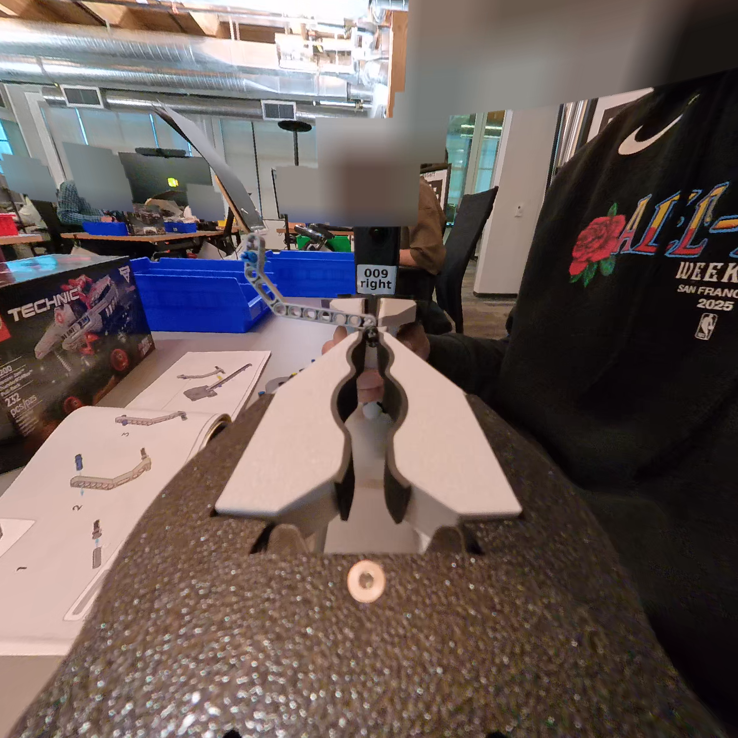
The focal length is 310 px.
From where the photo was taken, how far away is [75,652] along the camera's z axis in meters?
0.047

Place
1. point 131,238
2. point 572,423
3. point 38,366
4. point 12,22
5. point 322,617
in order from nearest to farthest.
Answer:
point 322,617
point 572,423
point 38,366
point 131,238
point 12,22

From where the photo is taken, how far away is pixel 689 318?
0.621 ft

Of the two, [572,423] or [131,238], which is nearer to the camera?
[572,423]

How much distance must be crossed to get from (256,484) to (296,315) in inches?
4.44

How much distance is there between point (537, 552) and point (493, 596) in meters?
0.015

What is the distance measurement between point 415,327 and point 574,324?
0.436 ft

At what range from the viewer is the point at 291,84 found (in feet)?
15.551

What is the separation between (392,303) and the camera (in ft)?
0.654

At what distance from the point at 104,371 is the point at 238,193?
1.150 metres

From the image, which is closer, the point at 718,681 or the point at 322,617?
the point at 322,617

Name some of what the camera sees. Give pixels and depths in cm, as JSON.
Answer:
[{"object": "blue pin", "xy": [248, 255], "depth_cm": 15.6}, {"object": "open instruction booklet", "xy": [100, 459], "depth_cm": 24.8}, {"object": "grey angled beam", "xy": [315, 314], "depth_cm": 16.5}]

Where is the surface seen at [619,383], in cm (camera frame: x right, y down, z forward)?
(18.2, 1.1, 22.5)

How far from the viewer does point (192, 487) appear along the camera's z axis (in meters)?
0.068

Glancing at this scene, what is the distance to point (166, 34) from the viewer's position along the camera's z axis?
13.458 ft

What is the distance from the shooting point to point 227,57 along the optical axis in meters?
4.287

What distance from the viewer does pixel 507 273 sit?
12.876ft

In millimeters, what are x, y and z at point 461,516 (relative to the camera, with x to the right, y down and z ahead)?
(19, 30, 64)
